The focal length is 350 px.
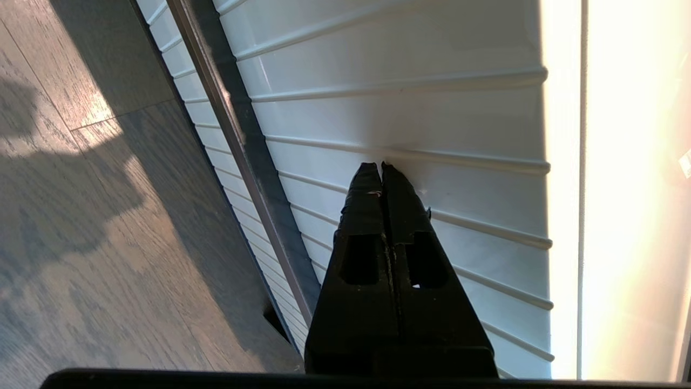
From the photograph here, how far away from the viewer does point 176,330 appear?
1.473ft

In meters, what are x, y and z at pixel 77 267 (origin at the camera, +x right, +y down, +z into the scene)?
(-0.289, 0.077, 0.368)

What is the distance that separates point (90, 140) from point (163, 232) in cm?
12.6

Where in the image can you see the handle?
[238,141]

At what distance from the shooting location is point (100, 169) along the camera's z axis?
1.191 feet

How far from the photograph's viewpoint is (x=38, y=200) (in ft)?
1.107

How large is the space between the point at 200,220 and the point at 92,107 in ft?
0.554

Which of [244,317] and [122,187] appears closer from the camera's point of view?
[122,187]

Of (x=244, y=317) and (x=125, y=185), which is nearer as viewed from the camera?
(x=125, y=185)

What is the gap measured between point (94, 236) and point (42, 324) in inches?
4.02

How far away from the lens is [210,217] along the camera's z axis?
0.447 metres

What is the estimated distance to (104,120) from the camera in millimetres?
357

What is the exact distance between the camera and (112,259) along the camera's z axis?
0.387 meters

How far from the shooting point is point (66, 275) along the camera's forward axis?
1.191 feet

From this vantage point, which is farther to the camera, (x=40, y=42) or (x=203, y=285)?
(x=203, y=285)

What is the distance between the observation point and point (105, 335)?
398 mm

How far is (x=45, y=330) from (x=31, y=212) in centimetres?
12.9

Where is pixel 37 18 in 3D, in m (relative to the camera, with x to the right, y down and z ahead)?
(-0.280, -0.161, 0.312)
